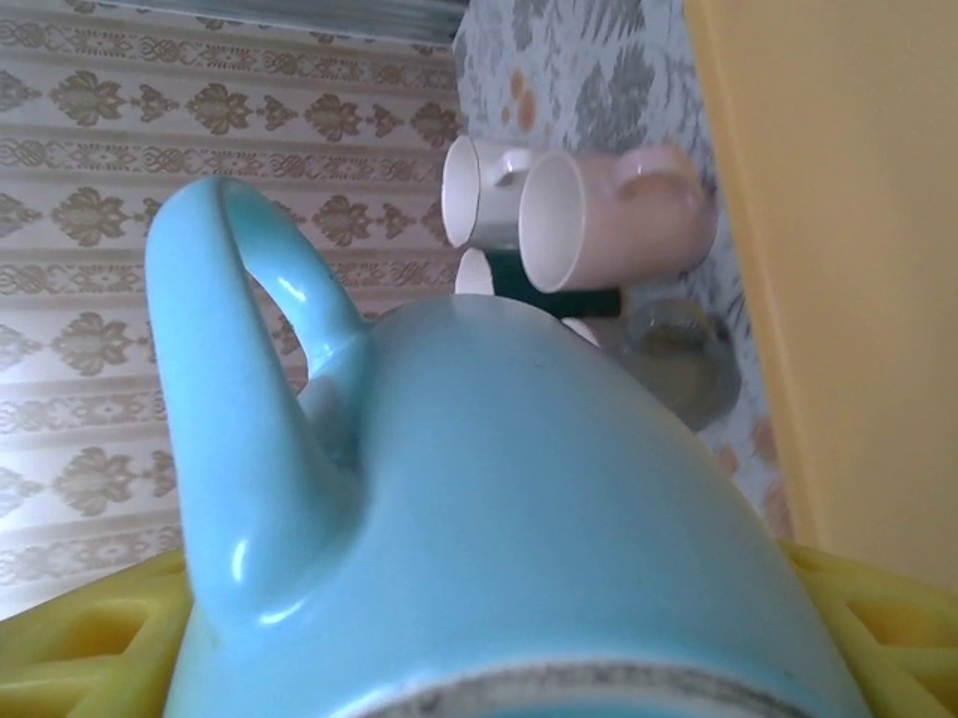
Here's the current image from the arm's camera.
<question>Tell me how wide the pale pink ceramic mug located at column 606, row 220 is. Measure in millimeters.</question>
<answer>I'd put it at 73 millimeters.</answer>
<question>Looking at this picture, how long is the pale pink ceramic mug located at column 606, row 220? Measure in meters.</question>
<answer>Roughly 0.118 meters.</answer>
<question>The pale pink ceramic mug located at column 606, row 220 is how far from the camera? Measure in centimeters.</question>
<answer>Depth: 30.8 centimeters.</answer>
